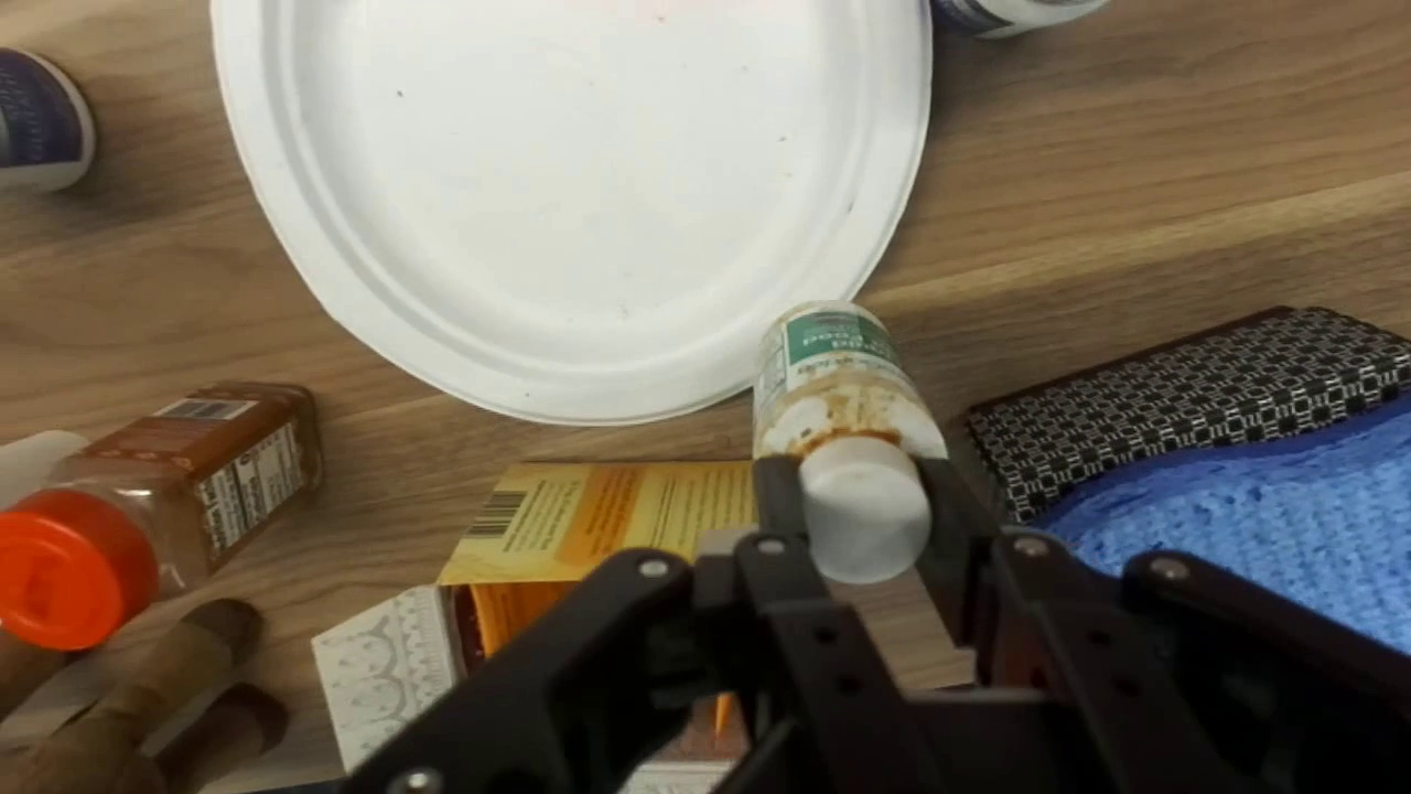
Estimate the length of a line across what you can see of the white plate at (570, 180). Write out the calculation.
Actual size ≈ 20.9 cm
Edge pixels: (266, 212), (901, 212)
Apparent size = 901 - 266 = 635 px
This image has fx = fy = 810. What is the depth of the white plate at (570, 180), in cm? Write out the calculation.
Depth = focal length * actual size / apparent size = 810 * 20.9 / 635 = 26.7 cm
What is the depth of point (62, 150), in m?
0.27
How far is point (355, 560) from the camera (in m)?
0.34
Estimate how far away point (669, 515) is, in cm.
27.0
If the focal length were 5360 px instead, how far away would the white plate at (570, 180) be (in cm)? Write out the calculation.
Depth = focal length * actual size / apparent size = 5360 * 20.9 / 635 = 176.4 cm
